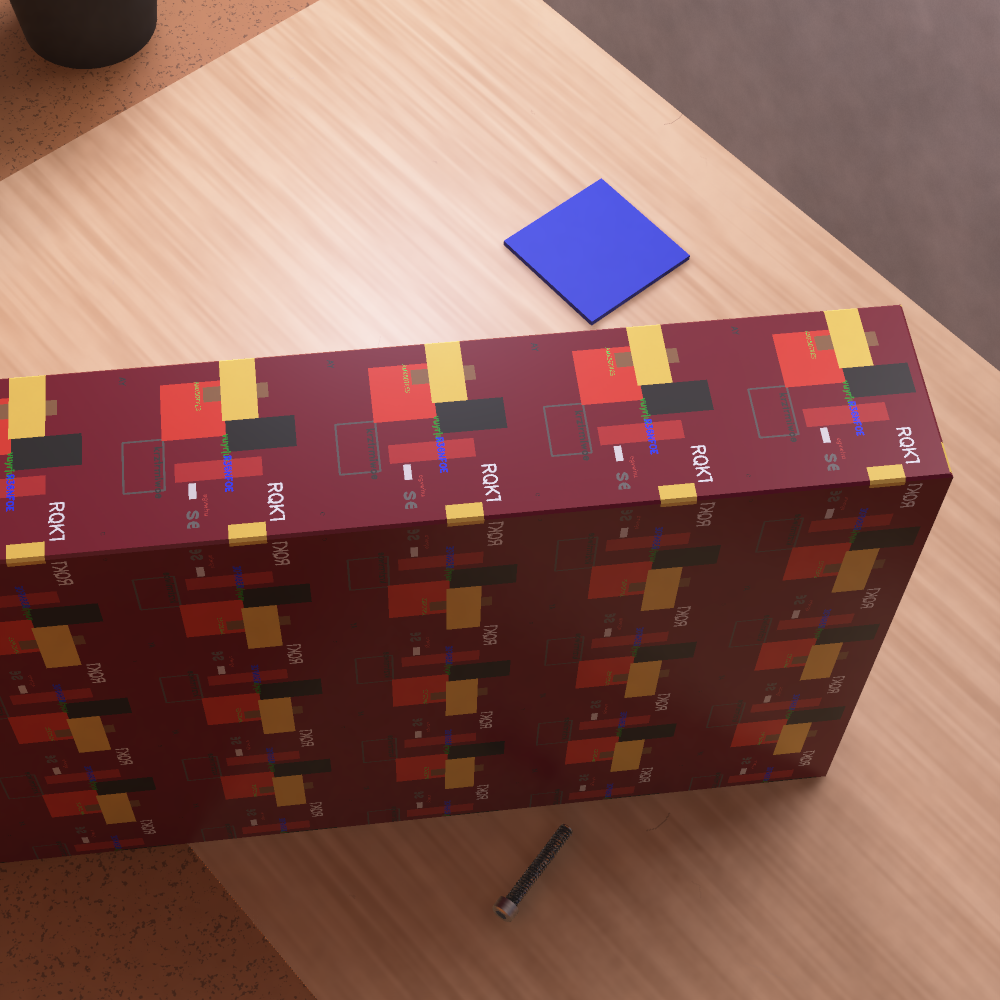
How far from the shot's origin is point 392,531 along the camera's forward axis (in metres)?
0.46

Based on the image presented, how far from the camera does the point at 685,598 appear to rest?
51.3 cm

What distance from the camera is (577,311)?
2.415 feet

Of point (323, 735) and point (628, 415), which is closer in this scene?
point (628, 415)

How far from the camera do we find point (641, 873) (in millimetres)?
613

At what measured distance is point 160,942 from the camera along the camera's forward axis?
597mm

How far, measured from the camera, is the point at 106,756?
0.55m

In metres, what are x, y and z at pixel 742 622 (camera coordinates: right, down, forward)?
(0.069, 0.035, 0.530)

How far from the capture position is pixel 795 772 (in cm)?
62.7

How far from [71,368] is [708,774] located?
0.29 metres

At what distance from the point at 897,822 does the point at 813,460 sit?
0.20 m

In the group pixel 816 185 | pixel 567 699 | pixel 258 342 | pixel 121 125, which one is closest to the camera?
pixel 567 699

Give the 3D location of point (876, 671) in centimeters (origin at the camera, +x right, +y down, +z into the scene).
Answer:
(13.2, 6.0, 65.6)

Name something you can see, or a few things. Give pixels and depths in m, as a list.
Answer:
- bolt [531, 875]: 0.606 m

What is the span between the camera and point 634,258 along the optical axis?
0.75 m

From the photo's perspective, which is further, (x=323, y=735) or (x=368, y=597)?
(x=323, y=735)

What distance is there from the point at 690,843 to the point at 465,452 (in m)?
0.20

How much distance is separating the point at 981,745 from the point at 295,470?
29.1 cm
